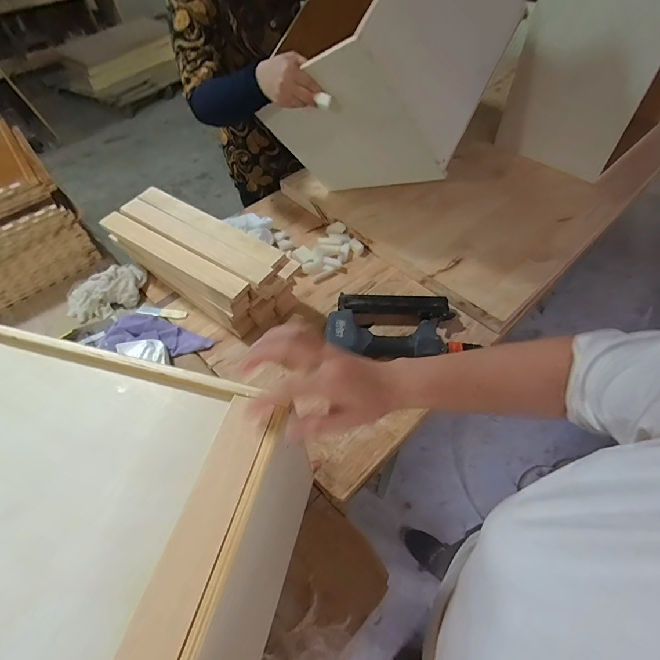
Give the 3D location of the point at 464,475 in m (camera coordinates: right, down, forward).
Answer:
(0.469, 0.506, 1.322)

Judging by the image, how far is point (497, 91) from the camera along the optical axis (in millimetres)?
1250

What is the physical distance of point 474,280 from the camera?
738 millimetres

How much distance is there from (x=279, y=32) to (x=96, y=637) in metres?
1.067

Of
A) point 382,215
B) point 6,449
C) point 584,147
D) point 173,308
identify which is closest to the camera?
point 6,449

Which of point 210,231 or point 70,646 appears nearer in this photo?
point 70,646

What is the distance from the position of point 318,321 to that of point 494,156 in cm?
69.8

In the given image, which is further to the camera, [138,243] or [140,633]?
[138,243]

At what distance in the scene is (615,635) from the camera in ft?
0.614

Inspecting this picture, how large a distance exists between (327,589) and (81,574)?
304 millimetres

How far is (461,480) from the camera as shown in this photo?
1.314m

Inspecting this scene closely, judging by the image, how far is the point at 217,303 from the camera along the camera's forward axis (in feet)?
2.165

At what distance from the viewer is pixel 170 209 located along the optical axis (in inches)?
28.82

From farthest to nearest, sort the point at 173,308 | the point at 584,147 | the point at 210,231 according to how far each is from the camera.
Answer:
1. the point at 584,147
2. the point at 173,308
3. the point at 210,231

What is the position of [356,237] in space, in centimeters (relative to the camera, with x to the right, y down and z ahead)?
(6.1, -20.8, 85.4)

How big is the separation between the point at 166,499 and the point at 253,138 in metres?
0.962

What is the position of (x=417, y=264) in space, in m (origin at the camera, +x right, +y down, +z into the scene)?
(0.175, -0.131, 0.761)

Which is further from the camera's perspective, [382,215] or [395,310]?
[382,215]

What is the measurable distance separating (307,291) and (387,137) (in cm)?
32.3

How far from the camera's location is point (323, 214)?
90.9cm

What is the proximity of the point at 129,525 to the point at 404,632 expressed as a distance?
3.593 ft

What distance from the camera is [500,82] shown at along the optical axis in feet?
3.966

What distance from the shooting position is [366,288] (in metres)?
0.797
